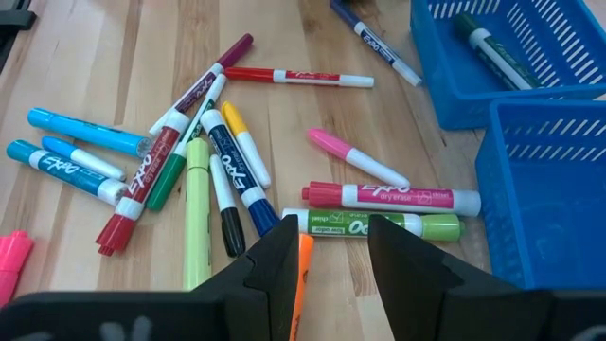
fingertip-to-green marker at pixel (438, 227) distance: 5 inches
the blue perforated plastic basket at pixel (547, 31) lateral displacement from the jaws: right 8 inches
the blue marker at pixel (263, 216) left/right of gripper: left
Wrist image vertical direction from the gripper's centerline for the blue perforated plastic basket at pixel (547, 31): up
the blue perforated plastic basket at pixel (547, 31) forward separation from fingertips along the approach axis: 7 inches
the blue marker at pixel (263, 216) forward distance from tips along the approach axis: 4 inches
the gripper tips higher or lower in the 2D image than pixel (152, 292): higher
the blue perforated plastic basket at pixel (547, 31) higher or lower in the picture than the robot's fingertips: higher
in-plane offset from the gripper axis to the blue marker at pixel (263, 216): left 2 inches, then down 2 inches
